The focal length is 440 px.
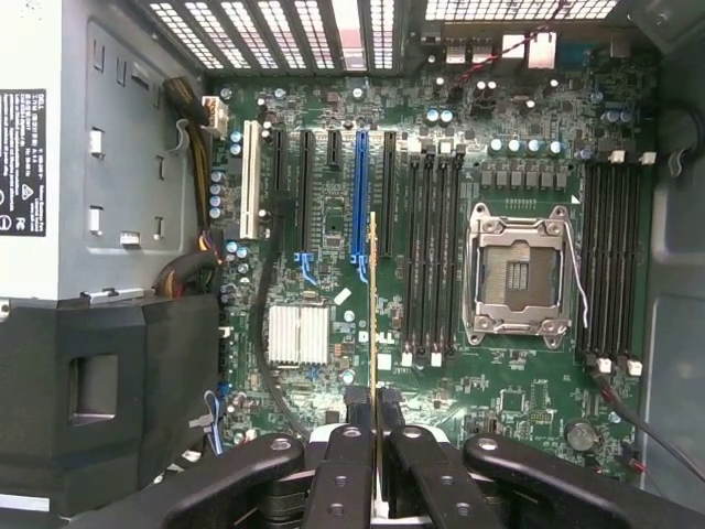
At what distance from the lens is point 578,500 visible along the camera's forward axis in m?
0.08

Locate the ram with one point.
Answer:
(373, 309)

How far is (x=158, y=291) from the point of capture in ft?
0.87

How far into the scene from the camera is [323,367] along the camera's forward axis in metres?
0.33

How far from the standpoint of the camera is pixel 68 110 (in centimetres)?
19.4

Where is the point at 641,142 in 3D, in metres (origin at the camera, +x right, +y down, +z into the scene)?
(0.206, -0.090, 0.305)

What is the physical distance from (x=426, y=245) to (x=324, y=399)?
0.456 ft

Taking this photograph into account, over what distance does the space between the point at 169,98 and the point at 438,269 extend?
213mm

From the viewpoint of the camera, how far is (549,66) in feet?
0.92

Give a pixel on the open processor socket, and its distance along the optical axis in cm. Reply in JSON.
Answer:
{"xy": [517, 270], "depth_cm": 31.2}

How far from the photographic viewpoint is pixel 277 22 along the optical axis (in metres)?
0.25

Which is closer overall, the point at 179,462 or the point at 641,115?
the point at 179,462

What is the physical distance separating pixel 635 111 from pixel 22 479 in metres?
0.43

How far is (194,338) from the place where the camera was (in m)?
0.27

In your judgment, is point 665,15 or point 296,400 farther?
point 296,400

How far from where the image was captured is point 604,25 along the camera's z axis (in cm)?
27.6

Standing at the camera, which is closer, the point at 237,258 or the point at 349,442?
the point at 349,442

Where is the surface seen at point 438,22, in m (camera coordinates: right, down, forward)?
(0.057, -0.161, 0.280)

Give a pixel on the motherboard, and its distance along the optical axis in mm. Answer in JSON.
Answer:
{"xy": [329, 200], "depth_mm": 325}

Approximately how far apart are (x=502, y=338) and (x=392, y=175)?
0.14 m
